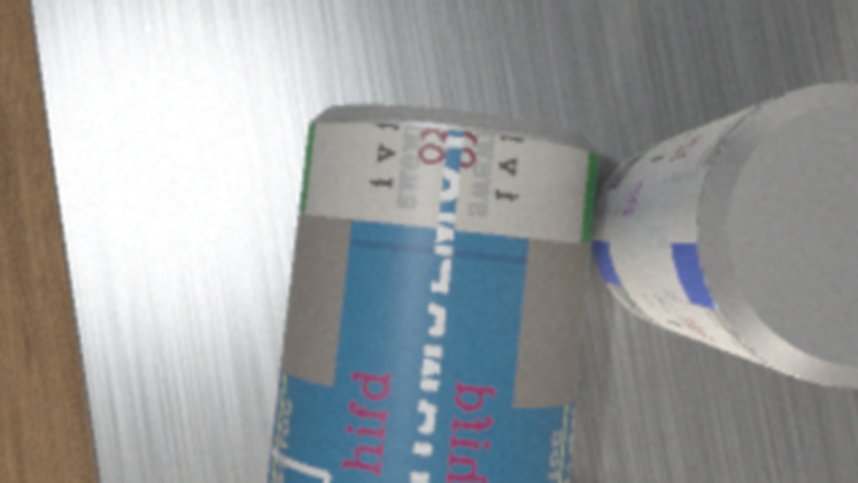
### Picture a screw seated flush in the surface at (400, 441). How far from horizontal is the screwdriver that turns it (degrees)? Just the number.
82

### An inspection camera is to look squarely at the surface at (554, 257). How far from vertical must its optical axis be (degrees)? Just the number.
44

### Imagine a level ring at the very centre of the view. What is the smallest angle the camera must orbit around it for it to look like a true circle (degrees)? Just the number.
1

